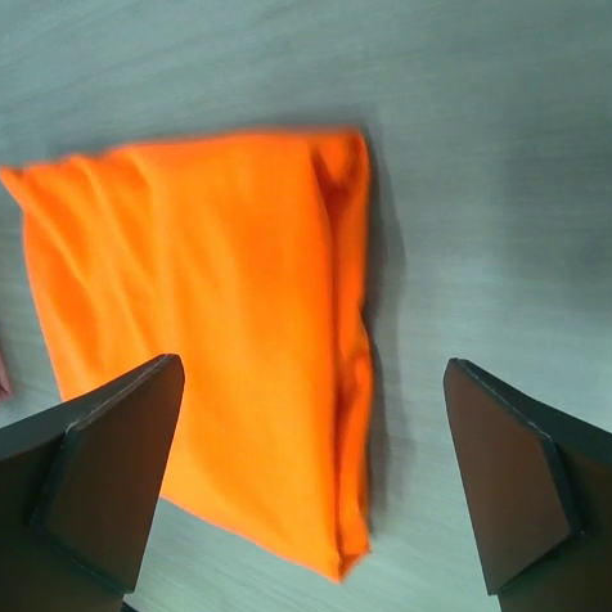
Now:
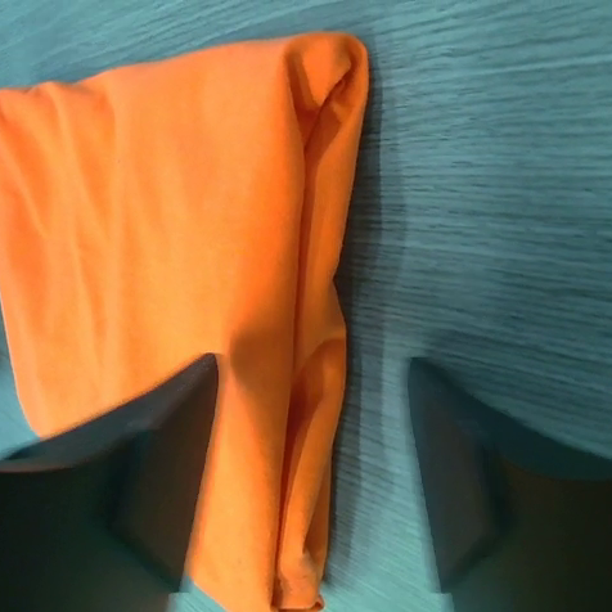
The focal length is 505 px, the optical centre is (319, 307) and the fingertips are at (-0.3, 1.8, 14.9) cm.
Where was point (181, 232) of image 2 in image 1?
[230, 281]
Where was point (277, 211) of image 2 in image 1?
[315, 265]
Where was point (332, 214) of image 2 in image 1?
[354, 262]
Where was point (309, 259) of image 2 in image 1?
[340, 295]
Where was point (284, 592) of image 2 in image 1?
[344, 541]
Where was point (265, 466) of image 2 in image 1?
[321, 448]
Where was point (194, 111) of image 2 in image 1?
[231, 187]
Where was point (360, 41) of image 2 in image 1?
[361, 138]
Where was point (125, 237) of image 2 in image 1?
[174, 287]
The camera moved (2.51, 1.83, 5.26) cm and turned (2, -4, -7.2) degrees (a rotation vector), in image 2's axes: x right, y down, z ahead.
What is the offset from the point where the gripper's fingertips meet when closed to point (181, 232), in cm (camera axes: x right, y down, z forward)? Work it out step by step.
Same point in image 1: (230, 281)
Lens distortion: small
Corrected for the turn = (230, 281) rotated by (-2, 4, 7.2) degrees = (269, 290)
Shift in x = 269 - 181 = 88 px
Pixels from centre = 269 - 319 = -50 px
Depth = (focal length * move right - pixels from centre * move ahead) / shift = (505 * 2.51 - (-50) * 5.26) / 88 = (1267.55 - (-263)) / 88 = 1530.55 / 88 = 17.4 cm
Right of the camera = (x - centre x) * depth / focal length = (181 - 319) * 17.4 / 505 = -4.8 cm
Down from the camera = (y - centre y) * depth / focal length = (232 - 307) * 17.4 / 505 = -2.6 cm
Offset = (right, down, depth) - fingertips = (-4.8, -2.6, 17.4) - (-0.3, 1.8, 14.9) = (-4.5, -4.4, 2.5) cm
If I closed now, would that point be between the fingertips? no
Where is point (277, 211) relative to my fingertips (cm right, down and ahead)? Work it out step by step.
Same point in image 1: (315, 265)
Lens distortion: small
Corrected for the turn = (315, 265) rotated by (-2, 4, 7.2) degrees = (354, 285)
Shift in x = 354 - 277 = 77 px
Pixels from centre = 354 - 319 = 35 px
Depth = (focal length * move right - pixels from centre * move ahead) / shift = (505 * 2.51 - 35 * 5.26) / 77 = (1267.55 - 184.1) / 77 = 1083.45 / 77 = 14.1 cm
Right of the camera = (x - centre x) * depth / focal length = (277 - 319) * 14.1 / 505 = -1.2 cm
Down from the camera = (y - centre y) * depth / focal length = (211 - 307) * 14.1 / 505 = -2.7 cm
Offset = (right, down, depth) - fingertips = (-1.2, -2.7, 14.1) - (-0.3, 1.8, 14.9) = (-0.9, -4.5, -0.8) cm
If I closed now, would that point be between the fingertips? no
